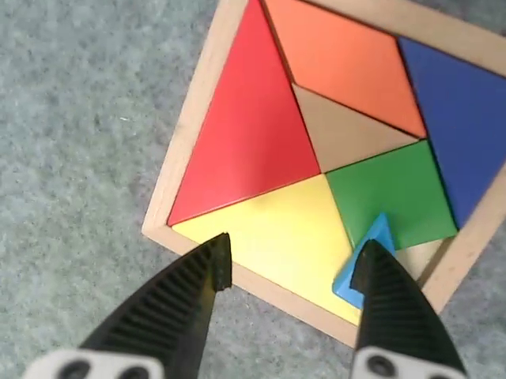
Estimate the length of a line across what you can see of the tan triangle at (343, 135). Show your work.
Real span ~ 2.5 cm
Opposite edges: (328, 171), (355, 111)
Span in the image = sqrt((355 - 328)**2 + (171 - 111)**2) = 66 px
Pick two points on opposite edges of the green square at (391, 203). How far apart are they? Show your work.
Real span ~ 3.7 cm
Opposite edges: (376, 157), (406, 246)
Span in the image = sqrt((406 - 376)**2 + (246 - 157)**2) = 94 px
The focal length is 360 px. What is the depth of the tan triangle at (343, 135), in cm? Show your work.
Distance = focal length * real span / span in the image = 360 * 2.5 / 66 = 13.6 cm
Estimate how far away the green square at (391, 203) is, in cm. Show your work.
Distance = focal length * real span / span in the image = 360 * 3.7 / 94 = 14.2 cm
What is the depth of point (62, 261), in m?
0.201
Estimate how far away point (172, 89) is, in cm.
16.1
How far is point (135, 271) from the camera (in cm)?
18.9
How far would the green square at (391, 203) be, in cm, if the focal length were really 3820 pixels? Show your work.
Distance = focal length * real span / span in the image = 3820 * 3.7 / 94 = 150.4 cm
